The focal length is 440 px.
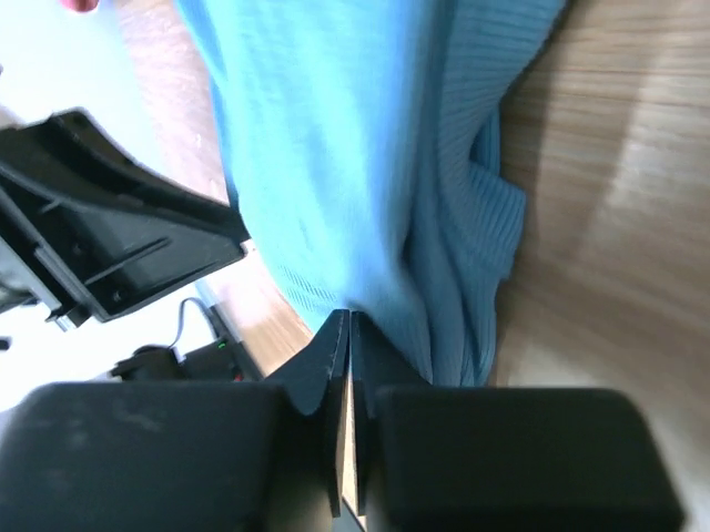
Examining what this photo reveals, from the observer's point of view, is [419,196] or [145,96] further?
[145,96]

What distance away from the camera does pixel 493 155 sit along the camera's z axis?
101 mm

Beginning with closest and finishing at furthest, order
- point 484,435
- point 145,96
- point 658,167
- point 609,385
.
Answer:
point 484,435 → point 658,167 → point 609,385 → point 145,96

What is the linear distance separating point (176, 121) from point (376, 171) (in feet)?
1.36

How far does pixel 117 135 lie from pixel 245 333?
41.3cm

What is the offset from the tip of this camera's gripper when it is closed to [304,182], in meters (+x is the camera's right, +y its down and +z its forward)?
(-0.013, -0.042, -0.021)

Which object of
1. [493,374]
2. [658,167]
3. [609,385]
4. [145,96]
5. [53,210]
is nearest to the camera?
[658,167]

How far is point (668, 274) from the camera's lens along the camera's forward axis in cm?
7.9

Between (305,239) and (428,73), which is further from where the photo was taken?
(305,239)

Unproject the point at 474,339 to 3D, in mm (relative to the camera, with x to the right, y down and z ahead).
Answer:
(33, 21, 123)

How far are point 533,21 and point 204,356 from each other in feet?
1.84

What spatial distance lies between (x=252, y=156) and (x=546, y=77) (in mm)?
100

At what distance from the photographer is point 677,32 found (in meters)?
0.07

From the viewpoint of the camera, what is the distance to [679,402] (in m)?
0.09

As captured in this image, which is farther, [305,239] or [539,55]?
[305,239]

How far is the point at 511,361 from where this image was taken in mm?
124

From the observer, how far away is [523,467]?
0.03 metres

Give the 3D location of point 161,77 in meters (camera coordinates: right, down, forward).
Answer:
(-0.199, -0.192, 0.439)

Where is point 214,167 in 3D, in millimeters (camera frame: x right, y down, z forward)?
(-119, -82, 364)

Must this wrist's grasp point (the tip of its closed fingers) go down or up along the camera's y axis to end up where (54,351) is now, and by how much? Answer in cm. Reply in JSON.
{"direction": "down", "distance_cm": 13.2}

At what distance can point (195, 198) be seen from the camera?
23.1cm

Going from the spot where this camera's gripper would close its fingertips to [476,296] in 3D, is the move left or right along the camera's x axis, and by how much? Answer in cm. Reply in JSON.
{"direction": "right", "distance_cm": 3.5}

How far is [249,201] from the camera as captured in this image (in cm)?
17.1

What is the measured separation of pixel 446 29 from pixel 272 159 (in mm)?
76

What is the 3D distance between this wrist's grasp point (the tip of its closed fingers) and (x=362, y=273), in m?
0.03

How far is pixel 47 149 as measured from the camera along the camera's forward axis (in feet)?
0.69

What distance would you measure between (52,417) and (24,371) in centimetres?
88.6
